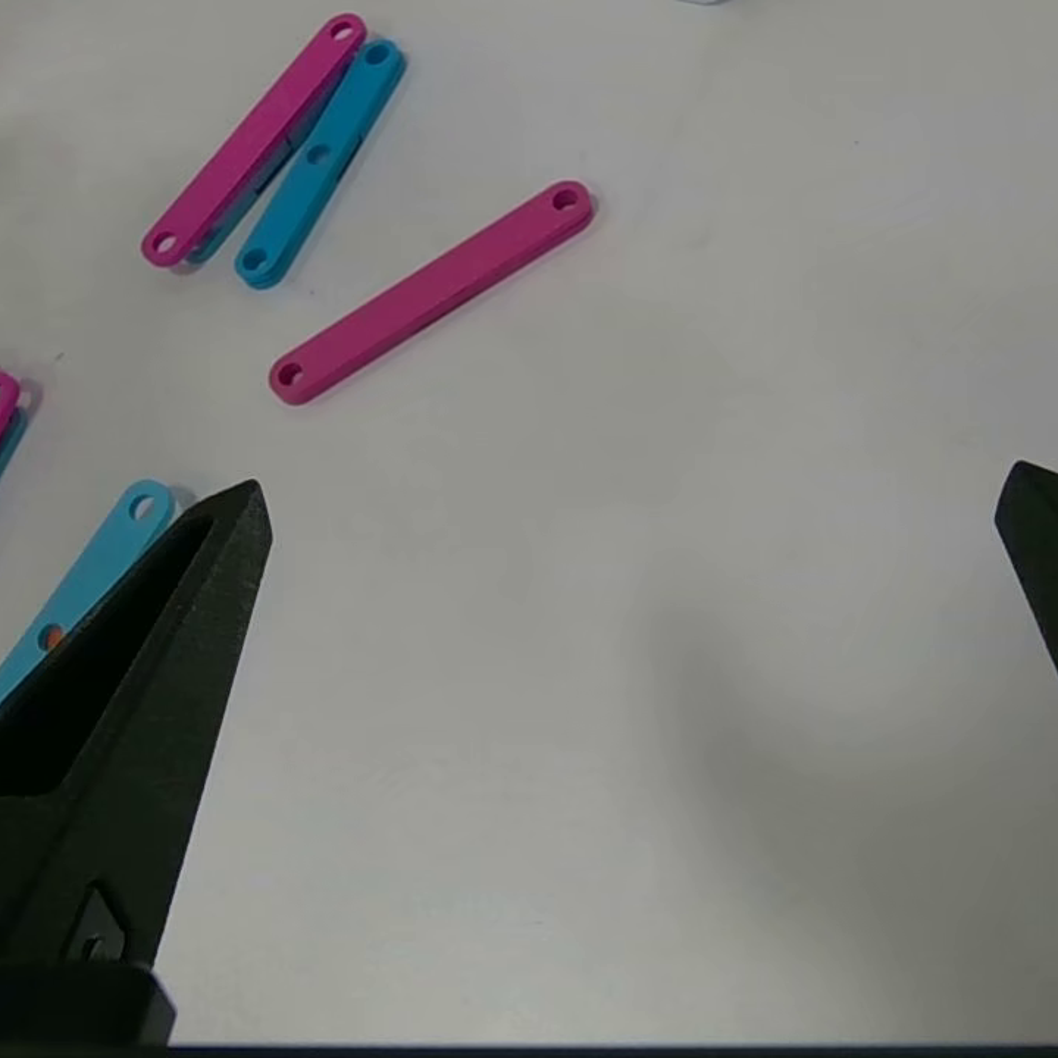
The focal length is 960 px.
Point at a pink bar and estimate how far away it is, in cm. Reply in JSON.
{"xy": [498, 252], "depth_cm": 32.6}
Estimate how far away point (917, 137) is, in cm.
31.8
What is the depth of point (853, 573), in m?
0.27
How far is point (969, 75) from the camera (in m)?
0.32
